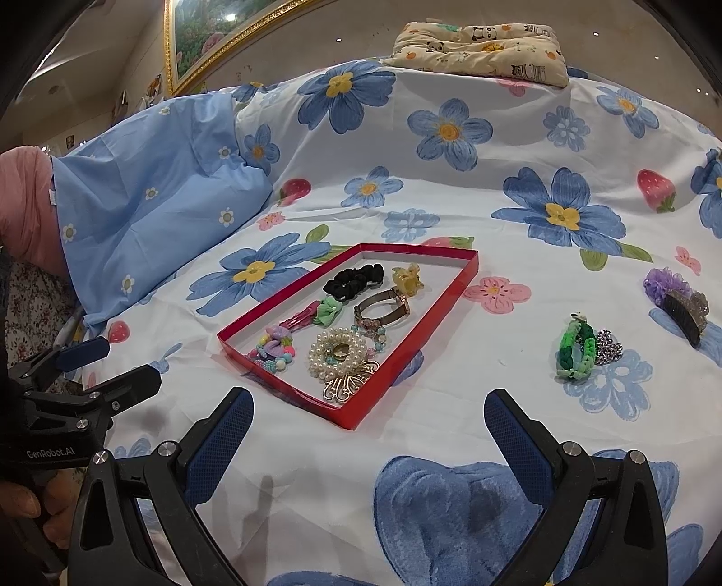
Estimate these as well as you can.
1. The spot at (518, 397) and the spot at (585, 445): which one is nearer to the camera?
The spot at (585, 445)
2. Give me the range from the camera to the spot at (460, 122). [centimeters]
47.2cm
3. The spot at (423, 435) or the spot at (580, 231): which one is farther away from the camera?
The spot at (580, 231)
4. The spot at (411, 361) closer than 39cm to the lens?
Yes
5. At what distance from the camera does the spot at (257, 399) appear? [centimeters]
19.1cm
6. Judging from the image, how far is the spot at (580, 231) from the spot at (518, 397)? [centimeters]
39.3cm
